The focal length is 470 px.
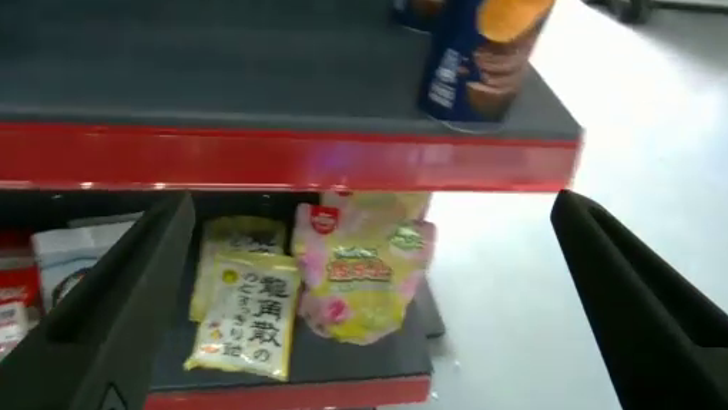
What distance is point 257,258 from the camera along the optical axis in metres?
0.704

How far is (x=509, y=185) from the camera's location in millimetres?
351

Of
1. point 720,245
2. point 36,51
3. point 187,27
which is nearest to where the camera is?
point 36,51

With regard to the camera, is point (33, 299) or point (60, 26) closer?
point (60, 26)

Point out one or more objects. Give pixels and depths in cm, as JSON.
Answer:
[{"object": "blue can", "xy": [479, 39], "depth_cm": 28.0}]

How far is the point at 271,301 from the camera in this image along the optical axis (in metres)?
0.669

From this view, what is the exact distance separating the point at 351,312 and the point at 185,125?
16.16 inches

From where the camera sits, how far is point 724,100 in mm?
2393

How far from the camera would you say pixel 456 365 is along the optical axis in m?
1.187

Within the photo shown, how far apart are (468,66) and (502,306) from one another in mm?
1166

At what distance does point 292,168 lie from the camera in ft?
0.994

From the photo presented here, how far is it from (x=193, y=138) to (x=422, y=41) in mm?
230

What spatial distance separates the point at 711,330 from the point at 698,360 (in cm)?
1.1

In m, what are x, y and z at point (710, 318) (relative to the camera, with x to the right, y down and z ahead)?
(0.061, 0.020, 0.086)

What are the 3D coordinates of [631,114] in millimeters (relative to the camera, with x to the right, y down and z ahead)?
(1194, -402, 2184)

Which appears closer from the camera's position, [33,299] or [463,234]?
[33,299]

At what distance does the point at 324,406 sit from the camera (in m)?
0.645

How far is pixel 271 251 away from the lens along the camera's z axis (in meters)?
0.722
